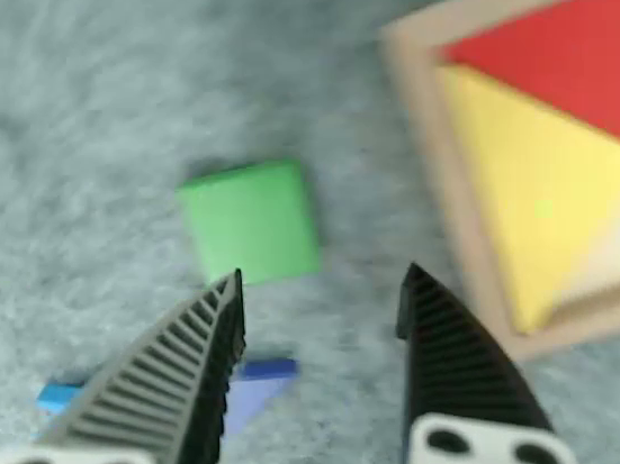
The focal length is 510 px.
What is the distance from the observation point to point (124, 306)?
174mm

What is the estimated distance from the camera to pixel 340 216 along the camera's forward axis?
16.4 centimetres

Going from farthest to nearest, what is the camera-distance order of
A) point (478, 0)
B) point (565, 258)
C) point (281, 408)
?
point (281, 408) > point (565, 258) > point (478, 0)

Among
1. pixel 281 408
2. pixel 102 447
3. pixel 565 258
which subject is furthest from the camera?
pixel 281 408

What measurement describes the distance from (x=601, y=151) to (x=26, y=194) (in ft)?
0.565

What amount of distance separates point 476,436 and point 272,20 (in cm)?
11.3

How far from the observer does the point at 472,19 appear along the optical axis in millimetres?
133

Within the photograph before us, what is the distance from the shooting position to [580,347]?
19.3 centimetres

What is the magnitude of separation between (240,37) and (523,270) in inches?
4.46

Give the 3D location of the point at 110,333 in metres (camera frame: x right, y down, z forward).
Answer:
(-0.070, 0.036, 0.178)

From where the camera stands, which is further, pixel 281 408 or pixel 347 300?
pixel 281 408

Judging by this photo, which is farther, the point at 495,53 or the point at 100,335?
the point at 100,335

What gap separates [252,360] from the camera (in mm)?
188

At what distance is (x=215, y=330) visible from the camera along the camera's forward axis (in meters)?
0.104

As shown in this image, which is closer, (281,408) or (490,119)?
(490,119)

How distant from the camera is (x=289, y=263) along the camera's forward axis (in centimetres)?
15.9

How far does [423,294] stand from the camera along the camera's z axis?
0.373 ft

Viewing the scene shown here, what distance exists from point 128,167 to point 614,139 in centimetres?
14.3

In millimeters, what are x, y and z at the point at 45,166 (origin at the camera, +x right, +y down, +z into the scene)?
(-80, -20, 152)

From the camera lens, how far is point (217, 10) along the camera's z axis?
0.137m

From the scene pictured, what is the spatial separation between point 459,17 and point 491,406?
0.319 feet

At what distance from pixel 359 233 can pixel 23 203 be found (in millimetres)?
106

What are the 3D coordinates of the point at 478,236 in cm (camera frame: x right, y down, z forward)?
(5.3, 0.1, 16.0)
